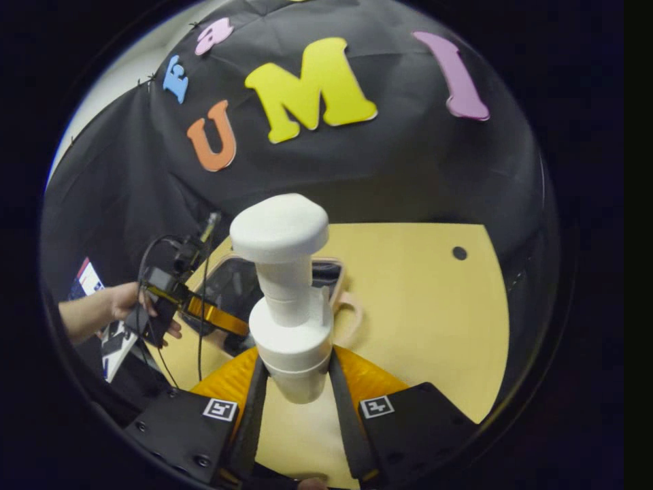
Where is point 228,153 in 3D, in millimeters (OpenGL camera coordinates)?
(-308, 356, -638)

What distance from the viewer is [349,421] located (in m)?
0.062

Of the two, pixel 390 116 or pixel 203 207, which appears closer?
pixel 390 116

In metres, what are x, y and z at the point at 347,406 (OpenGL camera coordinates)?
(0.012, -0.077, -0.072)

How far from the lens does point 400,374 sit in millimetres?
336

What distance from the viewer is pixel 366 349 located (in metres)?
0.402

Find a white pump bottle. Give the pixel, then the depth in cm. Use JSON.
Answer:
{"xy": [287, 299], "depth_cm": 8.3}

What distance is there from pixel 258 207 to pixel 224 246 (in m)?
0.855

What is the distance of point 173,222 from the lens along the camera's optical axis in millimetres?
731

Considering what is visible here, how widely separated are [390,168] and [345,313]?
19.40 inches

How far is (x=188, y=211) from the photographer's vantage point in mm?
729

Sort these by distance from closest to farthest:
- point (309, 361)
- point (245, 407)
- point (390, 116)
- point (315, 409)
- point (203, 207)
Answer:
1. point (245, 407)
2. point (309, 361)
3. point (315, 409)
4. point (390, 116)
5. point (203, 207)

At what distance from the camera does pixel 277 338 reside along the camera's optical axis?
9.2cm

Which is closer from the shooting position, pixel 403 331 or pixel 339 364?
pixel 339 364

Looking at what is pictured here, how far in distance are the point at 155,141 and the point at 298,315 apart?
2.856ft

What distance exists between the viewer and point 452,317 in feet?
1.322

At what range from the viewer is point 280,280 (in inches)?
3.00

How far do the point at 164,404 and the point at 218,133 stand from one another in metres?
0.786
